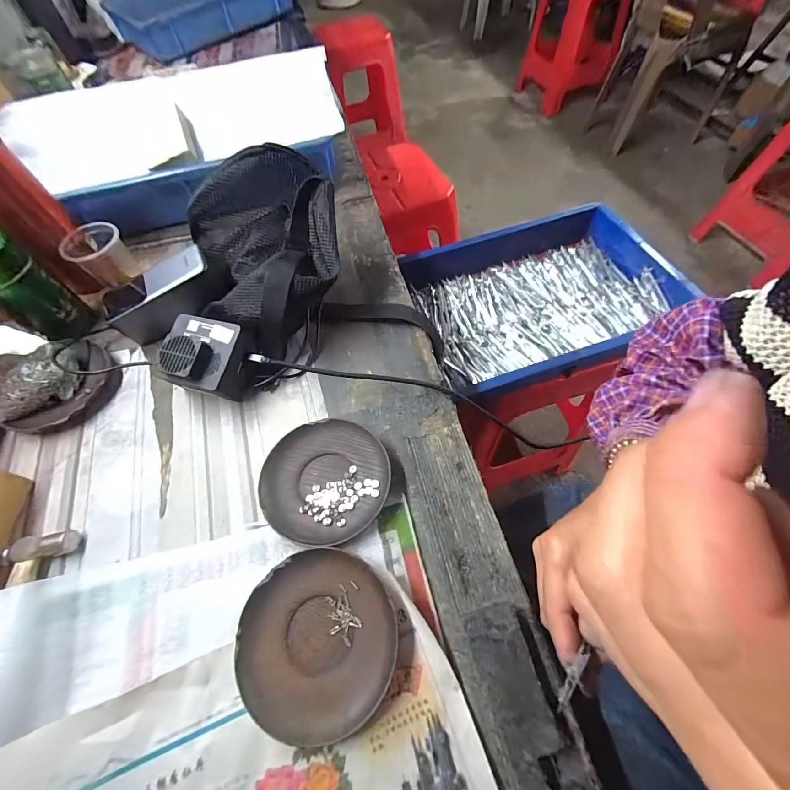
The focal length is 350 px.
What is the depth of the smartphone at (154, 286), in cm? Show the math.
Edge pixels: (103, 308), (202, 255)
Actual size parallel to the image plane ≈ 12.9 cm
Size in the image = √((202 - 103)² + (308 - 255)²) = 112 px
Depth = focal length · actual size / size in the image = 350 · 12.9 / 112 = 40.3 cm
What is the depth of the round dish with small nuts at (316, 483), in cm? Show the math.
Edge pixels: (258, 483), (391, 483)
Actual size parallel to the image plane ≈ 12.3 cm
Size in the image = 391 - 258 = 133 px
Depth = focal length · actual size / size in the image = 350 · 12.3 / 133 = 32.4 cm
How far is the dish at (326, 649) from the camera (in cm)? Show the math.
Edge pixels: (316, 548), (316, 748)
Actual size parallel to the image plane ≈ 15.1 cm
Size in the image = 748 - 548 = 200 px
Depth = focal length · actual size / size in the image = 350 · 15.1 / 200 = 26.4 cm
